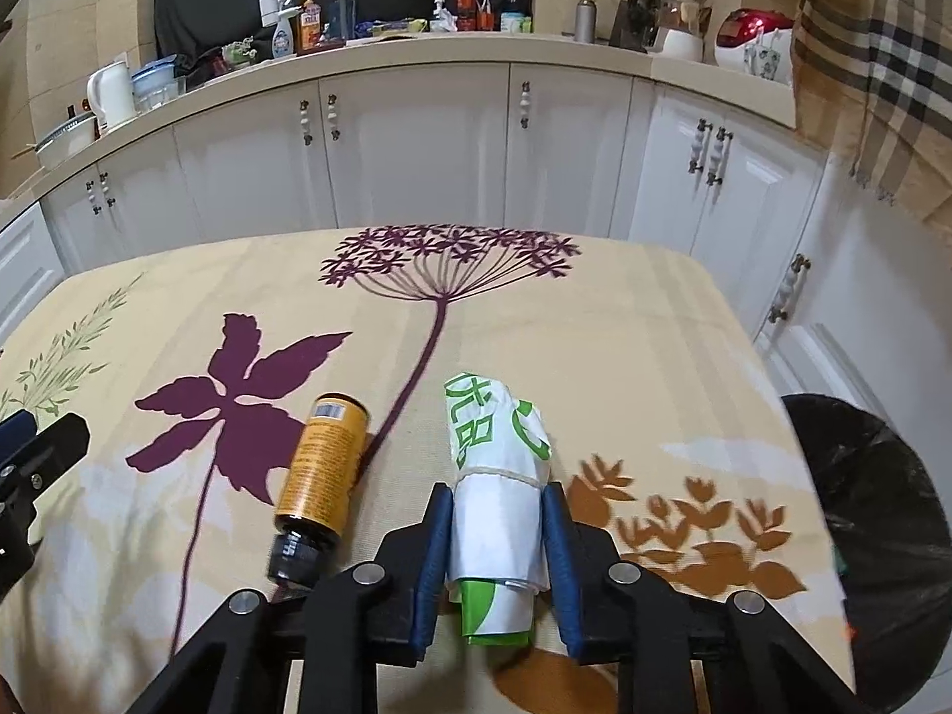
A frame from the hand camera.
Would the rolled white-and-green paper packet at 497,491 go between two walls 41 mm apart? yes
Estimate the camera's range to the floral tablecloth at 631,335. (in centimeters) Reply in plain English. From where the picture was taken, the floral tablecloth at 631,335 is about 20.6 cm away.
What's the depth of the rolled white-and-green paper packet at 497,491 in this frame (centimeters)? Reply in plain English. The z-distance from the camera to the rolled white-and-green paper packet at 497,491 is 11.1 cm.
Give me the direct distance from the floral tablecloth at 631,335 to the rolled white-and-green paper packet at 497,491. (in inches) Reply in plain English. The distance separating the floral tablecloth at 631,335 and the rolled white-and-green paper packet at 497,491 is roughly 5.1 in.
